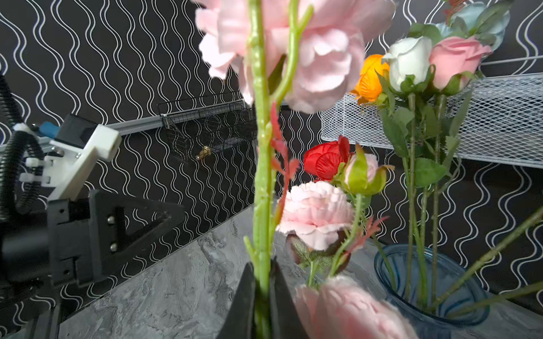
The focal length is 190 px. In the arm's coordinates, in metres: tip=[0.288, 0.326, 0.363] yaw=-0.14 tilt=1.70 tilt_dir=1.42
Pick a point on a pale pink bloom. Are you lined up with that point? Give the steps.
Pale pink bloom: at (319, 212)
Spot straight below the gripper: (265, 274)
Gap right in the image: about 0.043 m
Gap up in the image: about 0.060 m
Image right, in the arm's axes = (cos(yaw), sin(yaw)) = (cos(-0.14), sin(-0.14)) = (0.990, -0.140)
Image up, in the arm's axes = (-sin(yaw), cos(yaw)) = (0.140, 0.990)
Move = gap right * image right + gap up * image up = 0.043 * (0.990, -0.140) + 0.060 * (0.140, 0.990) = (0.051, 0.053) m
Target = tip + move = (0.288, 0.326) + (0.051, 0.053) = (0.339, 0.379) m
Distance to move = sqrt(0.051^2 + 0.053^2) = 0.074 m
Lined up (within 0.02 m)? 0.074 >= 0.02, so no
